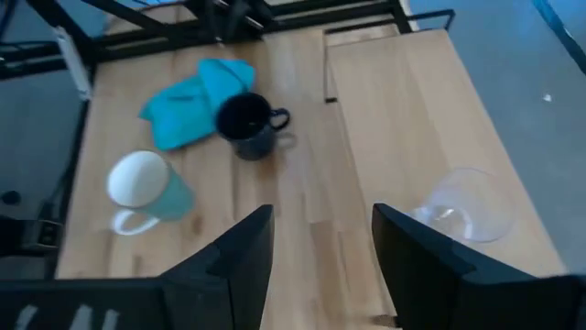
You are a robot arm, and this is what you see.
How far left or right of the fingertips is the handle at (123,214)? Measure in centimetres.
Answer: 27.8 left
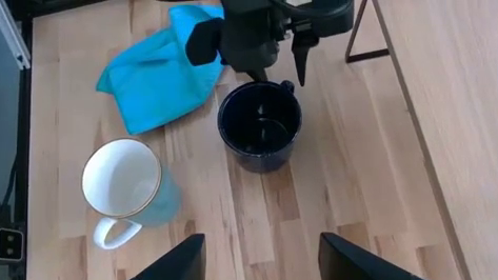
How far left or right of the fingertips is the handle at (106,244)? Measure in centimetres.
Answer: 16.3 left
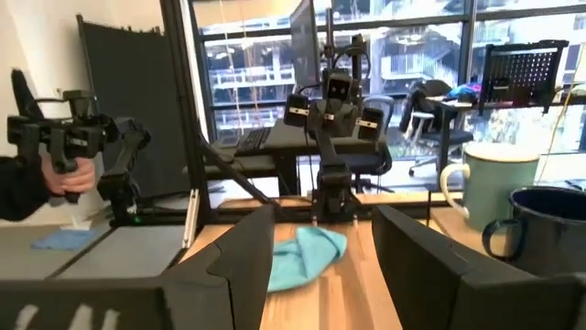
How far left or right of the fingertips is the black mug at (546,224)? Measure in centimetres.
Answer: 25.3 right
